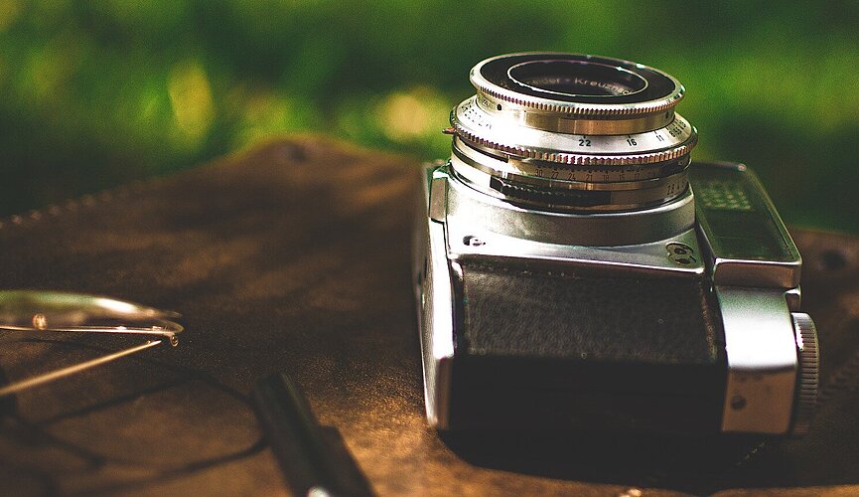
(1) Length of the camera lens?
1) 5 in 2) 7 in 3) 3 in 4) 2 in
Solution: 4)
(2) Please, the length of the aperture ring at (578, 157)? Roughly is fine.
Solution: 2 in
